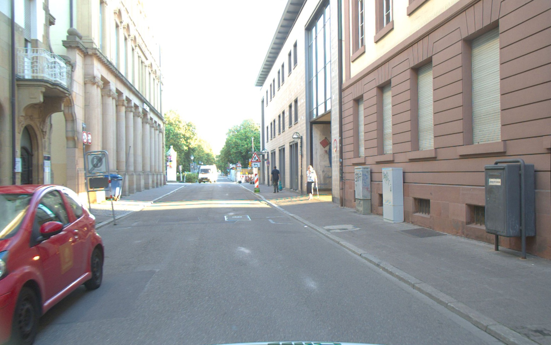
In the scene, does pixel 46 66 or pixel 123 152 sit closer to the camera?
pixel 46 66

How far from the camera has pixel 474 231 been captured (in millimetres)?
9504

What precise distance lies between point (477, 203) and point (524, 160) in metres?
2.14

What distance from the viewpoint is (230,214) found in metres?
17.1

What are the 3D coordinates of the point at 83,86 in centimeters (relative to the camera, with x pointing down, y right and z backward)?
(-391, -970, -2285)

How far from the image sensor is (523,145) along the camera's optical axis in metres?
8.01

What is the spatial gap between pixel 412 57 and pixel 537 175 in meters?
5.70

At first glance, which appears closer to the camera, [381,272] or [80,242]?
[80,242]

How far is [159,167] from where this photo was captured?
4980 cm

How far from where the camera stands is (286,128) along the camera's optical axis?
35.2 meters

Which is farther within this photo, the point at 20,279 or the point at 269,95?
the point at 269,95

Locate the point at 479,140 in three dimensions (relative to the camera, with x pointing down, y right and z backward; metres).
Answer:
(-0.58, 4.21, -9.75)

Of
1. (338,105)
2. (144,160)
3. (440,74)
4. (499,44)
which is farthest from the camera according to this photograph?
(144,160)

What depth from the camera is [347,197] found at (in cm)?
1863

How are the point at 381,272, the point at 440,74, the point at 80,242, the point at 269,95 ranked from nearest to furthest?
the point at 80,242 < the point at 381,272 < the point at 440,74 < the point at 269,95

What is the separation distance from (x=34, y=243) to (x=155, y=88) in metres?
45.0

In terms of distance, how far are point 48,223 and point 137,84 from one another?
111 feet

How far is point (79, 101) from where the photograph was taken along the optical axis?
22242 millimetres

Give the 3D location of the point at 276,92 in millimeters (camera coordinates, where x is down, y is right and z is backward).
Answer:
(-6480, -275, -40658)

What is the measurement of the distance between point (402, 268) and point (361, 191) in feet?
28.5

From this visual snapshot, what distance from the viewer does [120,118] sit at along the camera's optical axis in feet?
99.3

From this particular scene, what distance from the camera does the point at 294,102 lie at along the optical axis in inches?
1254

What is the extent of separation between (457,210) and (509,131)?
2.37m
